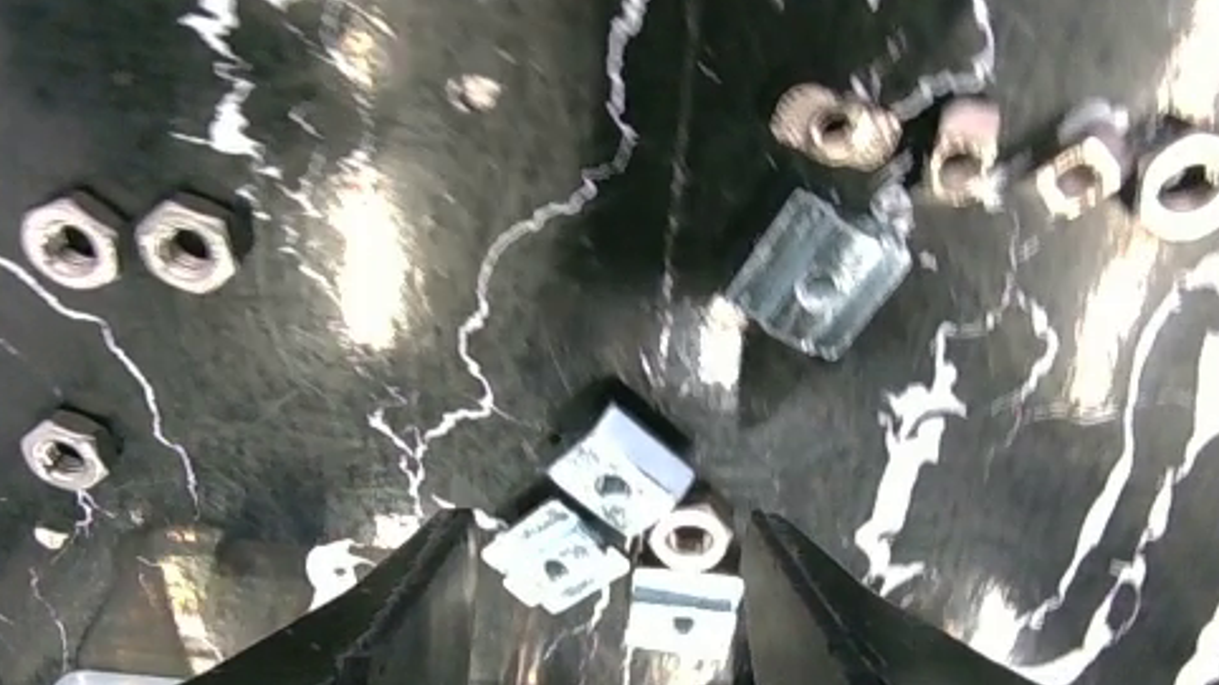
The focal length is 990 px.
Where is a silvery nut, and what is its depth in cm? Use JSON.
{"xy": [72, 448], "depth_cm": 17.5}
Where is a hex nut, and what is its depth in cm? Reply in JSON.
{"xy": [72, 233], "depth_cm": 15.1}
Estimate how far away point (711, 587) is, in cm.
17.6
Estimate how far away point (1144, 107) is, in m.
0.13
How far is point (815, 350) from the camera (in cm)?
14.6
